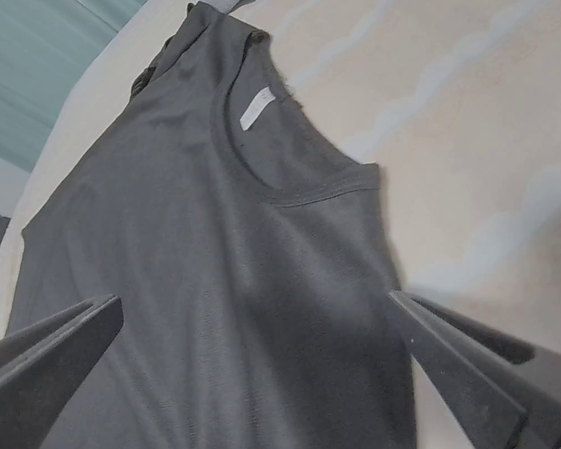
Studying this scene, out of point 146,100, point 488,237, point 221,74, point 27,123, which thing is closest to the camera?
point 488,237

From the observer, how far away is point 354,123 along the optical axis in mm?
151

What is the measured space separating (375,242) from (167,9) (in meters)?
0.722

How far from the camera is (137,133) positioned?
0.314 meters

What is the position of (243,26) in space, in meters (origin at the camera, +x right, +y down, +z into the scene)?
(-0.035, -0.198, 0.247)

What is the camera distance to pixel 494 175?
0.104 m

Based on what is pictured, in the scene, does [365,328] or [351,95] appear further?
[351,95]

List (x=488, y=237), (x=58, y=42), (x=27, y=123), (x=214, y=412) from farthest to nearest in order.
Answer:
1. (x=27, y=123)
2. (x=58, y=42)
3. (x=214, y=412)
4. (x=488, y=237)

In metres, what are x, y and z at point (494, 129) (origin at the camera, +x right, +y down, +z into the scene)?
(0.094, -0.036, 0.107)

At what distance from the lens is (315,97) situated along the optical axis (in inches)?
6.84

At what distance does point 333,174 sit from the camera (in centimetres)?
14.5

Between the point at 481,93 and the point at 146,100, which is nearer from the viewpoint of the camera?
the point at 481,93

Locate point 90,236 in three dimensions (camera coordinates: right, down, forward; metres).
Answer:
(-0.213, 0.023, 0.290)

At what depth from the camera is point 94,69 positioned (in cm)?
86.9

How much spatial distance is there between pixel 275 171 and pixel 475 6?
0.156 m

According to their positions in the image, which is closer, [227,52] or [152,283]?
[152,283]

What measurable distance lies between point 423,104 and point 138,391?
23.3cm

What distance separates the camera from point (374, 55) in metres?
0.155

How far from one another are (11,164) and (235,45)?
2799 millimetres

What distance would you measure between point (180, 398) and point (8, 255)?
81.9 centimetres

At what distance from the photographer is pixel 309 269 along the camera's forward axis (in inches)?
5.38

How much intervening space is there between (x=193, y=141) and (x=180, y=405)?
0.612 feet

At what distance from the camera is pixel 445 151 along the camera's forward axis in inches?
4.67
